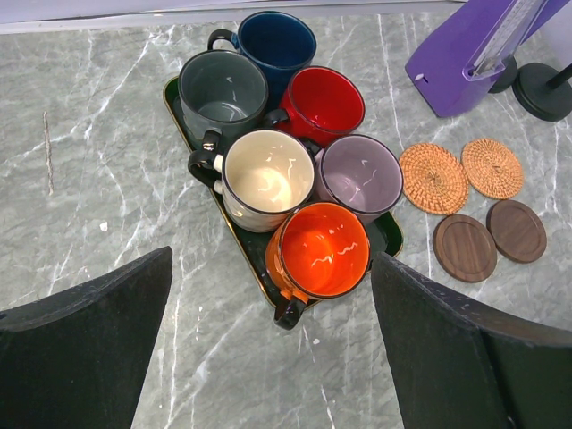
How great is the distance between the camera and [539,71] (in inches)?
22.86

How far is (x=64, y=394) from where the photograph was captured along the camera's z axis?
0.258 ft

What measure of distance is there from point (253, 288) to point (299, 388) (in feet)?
0.37

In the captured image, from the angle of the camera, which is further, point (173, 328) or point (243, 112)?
point (243, 112)

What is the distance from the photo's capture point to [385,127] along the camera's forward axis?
1.615 ft

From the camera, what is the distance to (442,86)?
0.49 m

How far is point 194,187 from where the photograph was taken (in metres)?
0.41

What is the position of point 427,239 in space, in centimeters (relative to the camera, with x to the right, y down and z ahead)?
(18.2, 3.0, 44.5)

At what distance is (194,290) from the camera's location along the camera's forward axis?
36.8cm

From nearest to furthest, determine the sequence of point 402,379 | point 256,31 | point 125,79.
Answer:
point 402,379
point 256,31
point 125,79

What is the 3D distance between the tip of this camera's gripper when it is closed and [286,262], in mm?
234

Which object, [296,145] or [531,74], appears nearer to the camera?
[296,145]

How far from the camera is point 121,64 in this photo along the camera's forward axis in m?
0.44

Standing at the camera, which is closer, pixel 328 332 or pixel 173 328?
pixel 173 328

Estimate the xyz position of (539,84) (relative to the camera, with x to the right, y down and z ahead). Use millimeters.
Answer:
(420, -218, 570)

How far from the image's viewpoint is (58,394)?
77mm

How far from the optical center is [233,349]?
0.36 meters

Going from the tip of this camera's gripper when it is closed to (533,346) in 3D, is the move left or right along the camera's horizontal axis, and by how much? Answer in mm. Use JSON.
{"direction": "right", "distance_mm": 42}

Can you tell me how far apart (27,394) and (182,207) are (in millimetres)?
336

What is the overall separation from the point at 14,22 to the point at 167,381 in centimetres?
46.6

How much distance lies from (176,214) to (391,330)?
0.32 metres

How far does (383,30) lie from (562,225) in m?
0.40

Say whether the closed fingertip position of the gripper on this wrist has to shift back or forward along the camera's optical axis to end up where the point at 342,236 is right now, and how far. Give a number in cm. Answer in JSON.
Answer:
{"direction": "forward", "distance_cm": 21.2}

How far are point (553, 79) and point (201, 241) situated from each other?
60.4 centimetres

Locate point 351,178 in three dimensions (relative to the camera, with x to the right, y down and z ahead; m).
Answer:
(0.079, -0.046, 0.415)

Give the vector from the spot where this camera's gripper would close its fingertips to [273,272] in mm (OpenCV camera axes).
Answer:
(-5, 38, 200)

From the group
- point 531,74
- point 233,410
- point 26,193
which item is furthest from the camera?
point 531,74
